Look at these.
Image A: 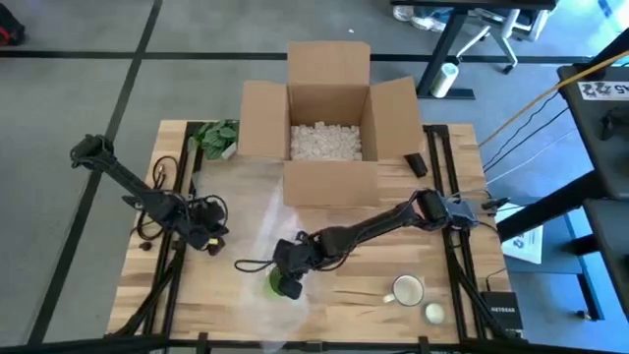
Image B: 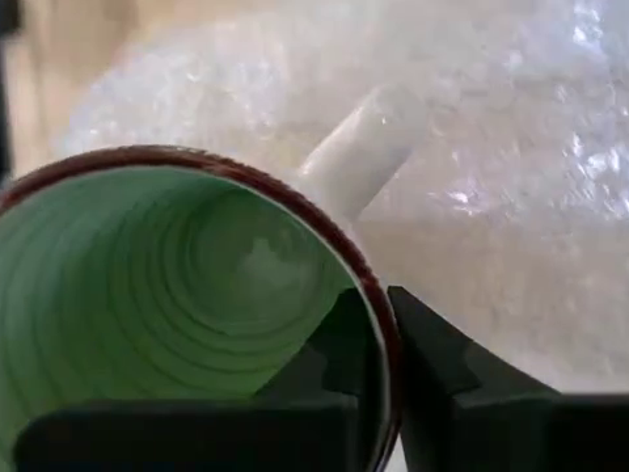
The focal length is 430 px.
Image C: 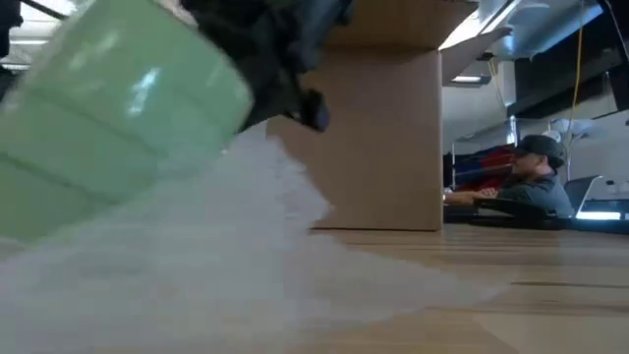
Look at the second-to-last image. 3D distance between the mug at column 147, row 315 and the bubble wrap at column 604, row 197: 15.9 centimeters
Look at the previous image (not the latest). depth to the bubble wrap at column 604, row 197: 14.7 centimeters
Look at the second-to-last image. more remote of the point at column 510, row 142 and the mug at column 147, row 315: the point at column 510, row 142
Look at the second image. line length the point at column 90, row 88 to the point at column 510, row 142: 20.9 centimeters
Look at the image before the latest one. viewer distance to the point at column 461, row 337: 7.3 centimeters
